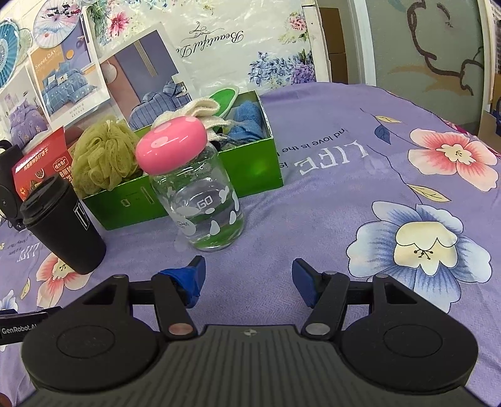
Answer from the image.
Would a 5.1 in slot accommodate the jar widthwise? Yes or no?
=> Yes.
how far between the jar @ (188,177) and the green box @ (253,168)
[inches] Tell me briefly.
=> Estimated: 3.6 in.
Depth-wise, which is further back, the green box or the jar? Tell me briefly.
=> The green box sits farther back.
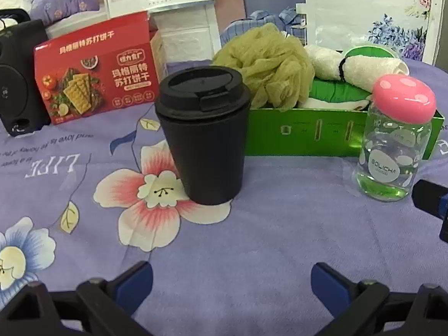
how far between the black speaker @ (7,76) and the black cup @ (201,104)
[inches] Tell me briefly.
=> Estimated: 17.8 in.
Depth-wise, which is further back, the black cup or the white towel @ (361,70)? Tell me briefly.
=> The white towel sits farther back.
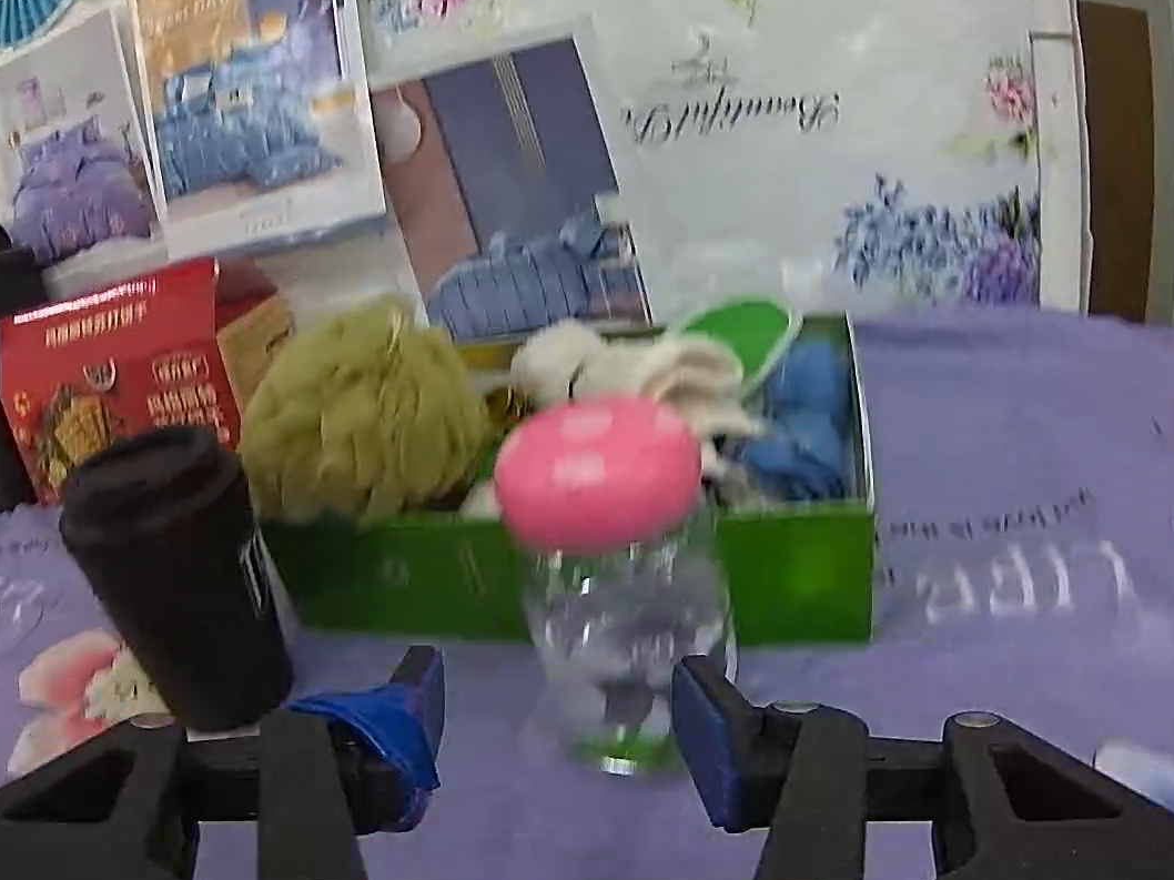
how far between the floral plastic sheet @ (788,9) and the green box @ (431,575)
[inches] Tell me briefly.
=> Estimated: 16.8 in.
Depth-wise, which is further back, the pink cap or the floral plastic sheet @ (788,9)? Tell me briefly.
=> The floral plastic sheet sits farther back.
